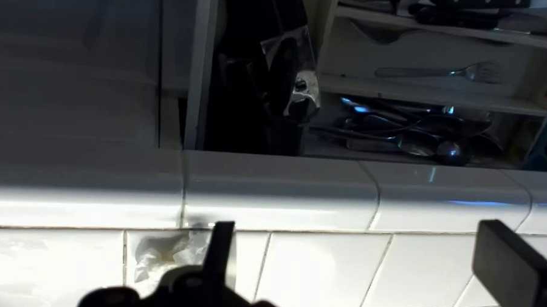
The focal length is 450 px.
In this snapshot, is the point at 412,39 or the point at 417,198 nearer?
the point at 417,198

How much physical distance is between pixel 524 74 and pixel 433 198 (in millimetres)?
248

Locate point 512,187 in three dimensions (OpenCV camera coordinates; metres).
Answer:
(0.218, 0.032, 0.406)

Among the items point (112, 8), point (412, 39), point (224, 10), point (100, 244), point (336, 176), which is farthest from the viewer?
point (112, 8)

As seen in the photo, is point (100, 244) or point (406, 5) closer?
point (100, 244)

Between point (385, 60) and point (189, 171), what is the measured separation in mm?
266

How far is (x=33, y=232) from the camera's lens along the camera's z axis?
0.31 metres

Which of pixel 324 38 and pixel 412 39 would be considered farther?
pixel 412 39

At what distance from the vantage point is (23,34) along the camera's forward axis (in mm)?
535

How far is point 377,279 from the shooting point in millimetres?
410

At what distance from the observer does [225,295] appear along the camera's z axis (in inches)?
4.25

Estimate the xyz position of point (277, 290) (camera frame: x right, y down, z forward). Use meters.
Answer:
(0.003, 0.122, 0.390)

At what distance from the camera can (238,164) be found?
35.2 centimetres

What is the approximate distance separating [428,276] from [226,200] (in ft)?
0.74

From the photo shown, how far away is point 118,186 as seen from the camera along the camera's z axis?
308 millimetres

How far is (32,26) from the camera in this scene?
565 mm

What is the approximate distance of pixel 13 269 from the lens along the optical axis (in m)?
0.32

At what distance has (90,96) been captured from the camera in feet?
1.42

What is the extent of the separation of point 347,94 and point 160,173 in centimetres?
24.4

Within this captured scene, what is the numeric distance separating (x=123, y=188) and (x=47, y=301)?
0.12 m

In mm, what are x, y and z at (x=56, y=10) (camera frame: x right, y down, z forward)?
(-303, -199, 638)

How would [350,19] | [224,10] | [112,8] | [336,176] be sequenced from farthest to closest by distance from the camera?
1. [112,8]
2. [350,19]
3. [224,10]
4. [336,176]

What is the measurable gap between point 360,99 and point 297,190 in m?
0.19
